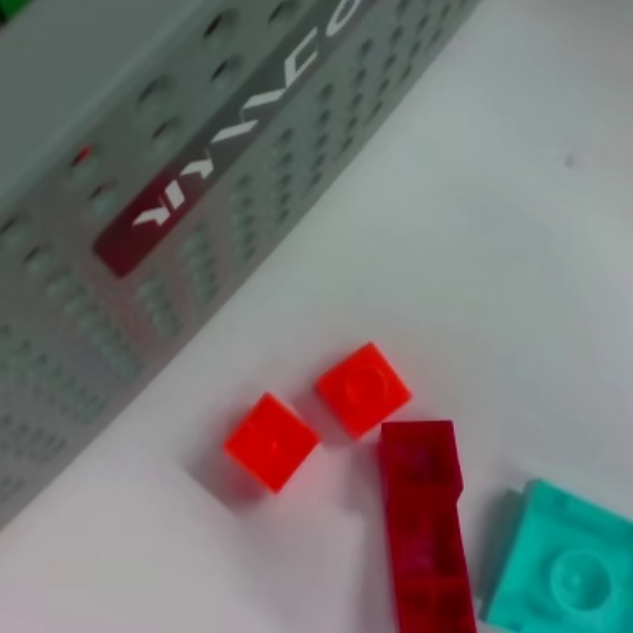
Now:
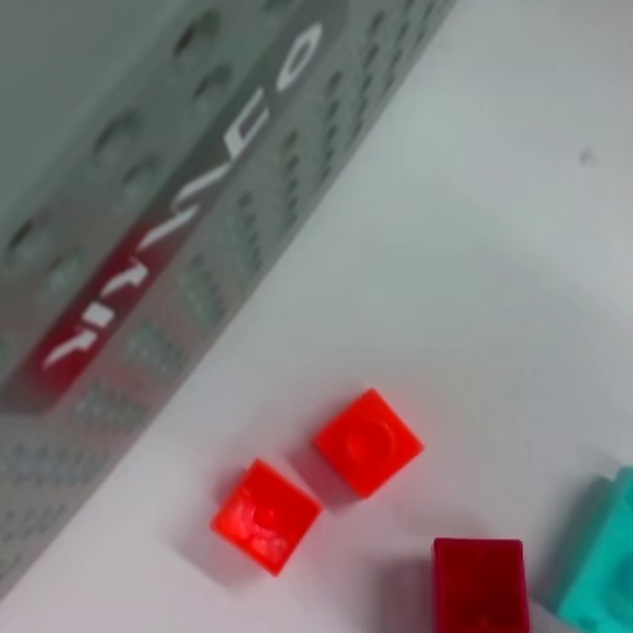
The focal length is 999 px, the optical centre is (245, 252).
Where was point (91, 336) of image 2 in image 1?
[165, 213]
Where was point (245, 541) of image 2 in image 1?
[251, 460]
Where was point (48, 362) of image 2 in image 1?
[135, 223]
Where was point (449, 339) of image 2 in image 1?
[441, 307]
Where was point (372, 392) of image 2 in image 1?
[370, 344]
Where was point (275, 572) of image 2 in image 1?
[275, 491]
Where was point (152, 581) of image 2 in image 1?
[164, 494]
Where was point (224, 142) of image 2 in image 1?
[284, 67]
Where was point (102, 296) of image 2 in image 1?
[179, 176]
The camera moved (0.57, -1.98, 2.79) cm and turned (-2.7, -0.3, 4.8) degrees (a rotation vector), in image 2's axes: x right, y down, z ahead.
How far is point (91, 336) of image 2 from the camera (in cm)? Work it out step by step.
Same point in image 1: (165, 213)
Lens distortion: small
Without the rotation = (165, 213) rotated by (2.7, 0.3, -4.8) degrees = (165, 172)
Shift in y = 172 − 336 = -164 px
Pixels from centre = 172 − 252 = -80 px
Depth = (focal length × move down − pixels from centre × move ahead) ÷ shift = (999 × (-1.98) − (-80) × 2.79) ÷ (-164) = (-1978.02 − (-223.2)) ÷ (-164) = -1754.82 ÷ (-164) = 10.7 cm
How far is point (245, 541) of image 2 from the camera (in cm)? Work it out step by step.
Same point in image 1: (251, 460)
Lens distortion: small
Without the rotation = (251, 460) rotated by (2.7, 0.3, -4.8) degrees = (271, 410)
Shift in y = 410 − 541 = -131 px
Pixels from centre = 410 − 252 = 158 px
Depth = (focal length × move down − pixels from centre × move ahead) ÷ shift = (999 × (-1.98) − 158 × 2.79) ÷ (-131) = (-1978.02 − 440.82) ÷ (-131) = -2418.84 ÷ (-131) = 18.5 cm
